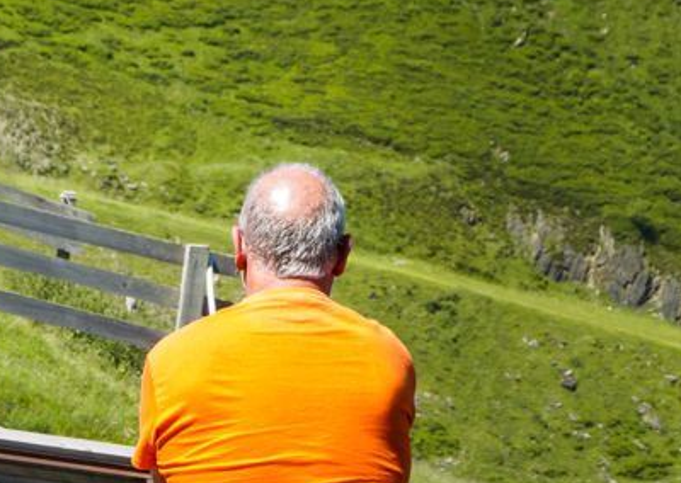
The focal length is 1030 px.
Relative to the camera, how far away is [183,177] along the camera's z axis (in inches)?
2098

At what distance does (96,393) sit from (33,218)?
6.60ft

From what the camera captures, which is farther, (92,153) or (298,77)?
(298,77)

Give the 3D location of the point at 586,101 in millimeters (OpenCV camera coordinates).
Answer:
(17746, -10169, 75362)

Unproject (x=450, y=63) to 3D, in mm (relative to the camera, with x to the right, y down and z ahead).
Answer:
(7897, -12854, 74681)

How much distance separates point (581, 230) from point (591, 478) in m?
29.4

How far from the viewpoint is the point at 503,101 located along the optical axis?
2870 inches

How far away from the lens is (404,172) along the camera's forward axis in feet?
203

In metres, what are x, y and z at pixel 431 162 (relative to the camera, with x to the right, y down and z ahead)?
(5.62, -4.91, 64.08)

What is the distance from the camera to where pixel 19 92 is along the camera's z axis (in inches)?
2076

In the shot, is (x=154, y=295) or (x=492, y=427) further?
(x=492, y=427)

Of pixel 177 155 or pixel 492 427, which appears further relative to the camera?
pixel 177 155

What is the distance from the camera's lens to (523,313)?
44.7 m

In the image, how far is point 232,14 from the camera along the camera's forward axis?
72.7 metres

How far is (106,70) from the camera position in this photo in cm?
6115

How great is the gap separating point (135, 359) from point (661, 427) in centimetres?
3274

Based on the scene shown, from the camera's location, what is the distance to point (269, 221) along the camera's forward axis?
3523 mm

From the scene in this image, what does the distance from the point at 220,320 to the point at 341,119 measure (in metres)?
62.3

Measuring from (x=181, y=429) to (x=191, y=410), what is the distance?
8cm

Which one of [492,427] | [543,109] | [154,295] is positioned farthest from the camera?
[543,109]

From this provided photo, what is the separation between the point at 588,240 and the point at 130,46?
31201mm

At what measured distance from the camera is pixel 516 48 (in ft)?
256

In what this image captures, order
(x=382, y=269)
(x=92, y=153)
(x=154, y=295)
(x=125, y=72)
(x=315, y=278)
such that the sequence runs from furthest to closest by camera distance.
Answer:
(x=125, y=72) → (x=92, y=153) → (x=382, y=269) → (x=154, y=295) → (x=315, y=278)
